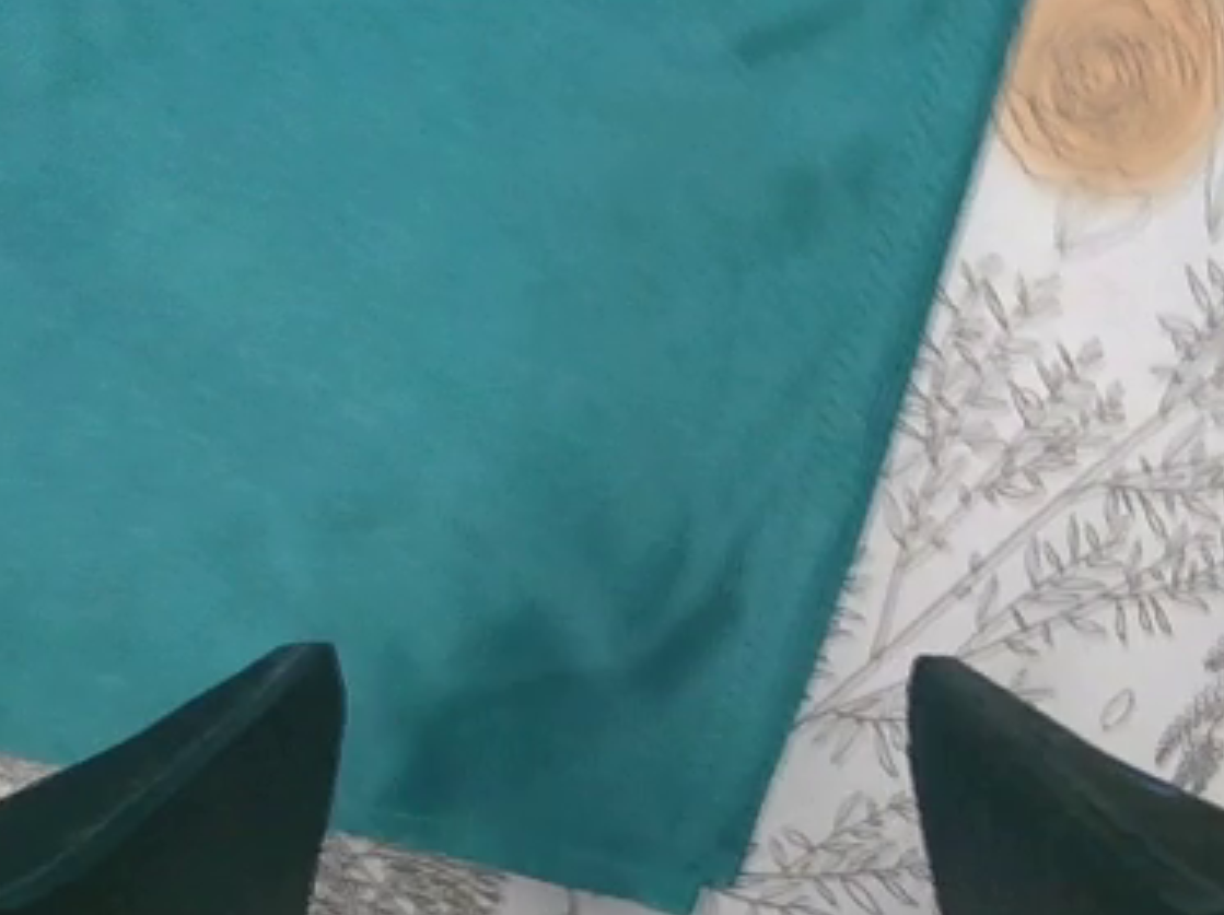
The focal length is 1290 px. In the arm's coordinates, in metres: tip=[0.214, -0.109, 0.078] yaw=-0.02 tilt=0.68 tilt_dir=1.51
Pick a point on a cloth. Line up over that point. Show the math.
Cloth: pixel (221, 195)
Where the gripper would land: (610, 564)
Gap right in the picture ≈ -0.060 m
Gap up in the picture ≈ 0.058 m
Picture right, in the arm's axes = (cos(yaw), sin(yaw)) = (cos(-0.02), sin(-0.02)) = (1.000, -0.020)
Picture up, in the arm's axes = (-sin(yaw), cos(yaw)) = (0.020, 1.000)
Move = gap right × picture right + gap up × picture up = -0.060 × (1.000, -0.020) + 0.058 × (0.020, 1.000) = (-0.059, 0.059) m
Goal = tip + move = (0.214, -0.109) + (-0.059, 0.059) = (0.155, -0.050) m
Distance to move = √((-0.059)² + 0.059²) = 0.083 m
Lined up before moving (within 0.02 m)? 0.083 ≥ 0.02, so no
